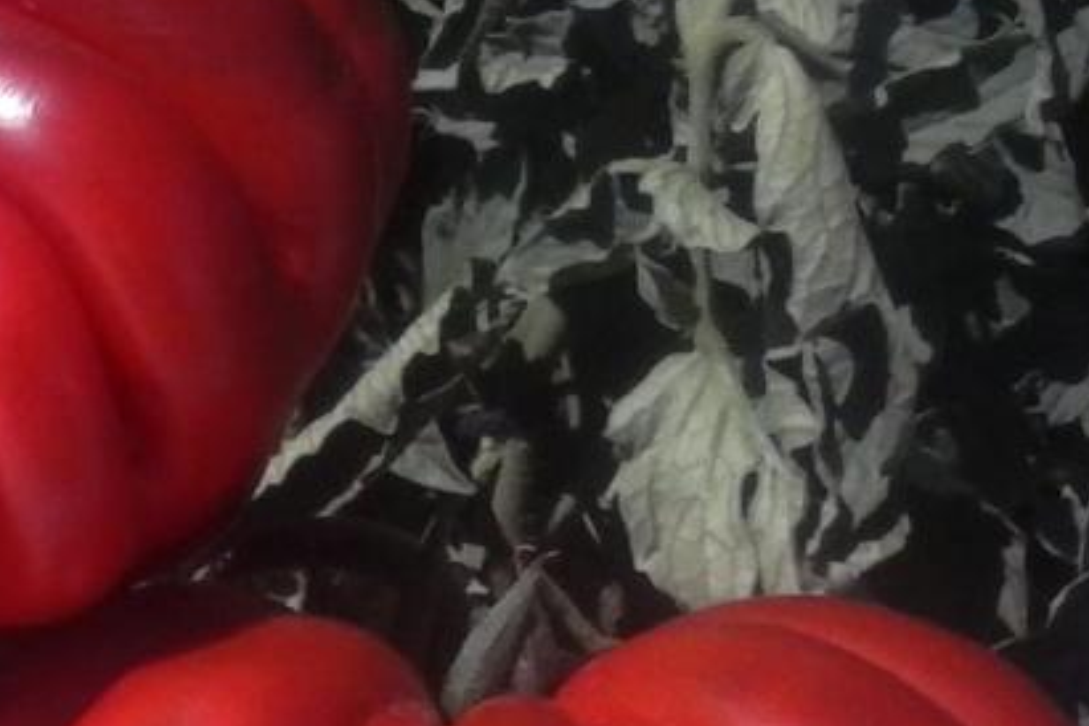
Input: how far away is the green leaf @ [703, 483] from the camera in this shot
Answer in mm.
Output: 471
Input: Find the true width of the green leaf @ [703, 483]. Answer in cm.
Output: 1.9
